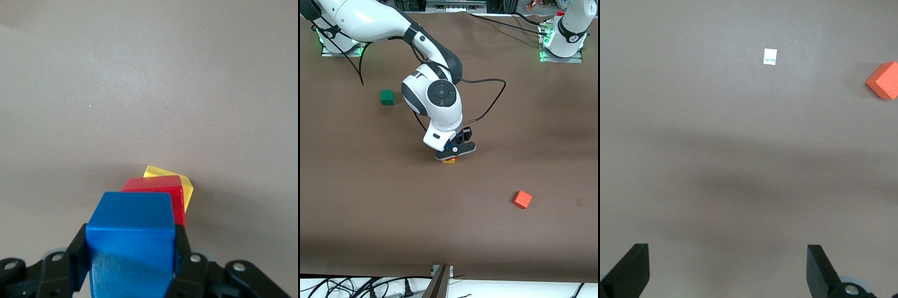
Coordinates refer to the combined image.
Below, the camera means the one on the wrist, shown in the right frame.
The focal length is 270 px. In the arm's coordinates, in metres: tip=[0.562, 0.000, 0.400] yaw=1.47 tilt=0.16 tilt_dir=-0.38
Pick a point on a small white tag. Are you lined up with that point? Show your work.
Small white tag: at (770, 57)
Going straight down, the gripper lands at: (749, 132)
Gap right in the image ≈ 0.044 m
Gap up in the image ≈ 0.148 m
Image right, in the arm's axes = (cos(yaw), sin(yaw)) = (cos(1.47), sin(1.47)) = (0.101, 0.995)
Image up, in the arm's axes = (-sin(yaw), cos(yaw)) = (-0.995, 0.101)
Move = gap right · image right + gap up · image up = 0.044 · (0.101, 0.995) + 0.148 · (-0.995, 0.101) = (-0.143, 0.059) m
New position = tip + move = (0.562, 0.000) + (-0.143, 0.059) = (0.419, 0.059) m
Distance to move = √((-0.143)² + 0.059²) = 0.155 m
Lined up (within 0.02 m)? 0.155 ≥ 0.02, so no
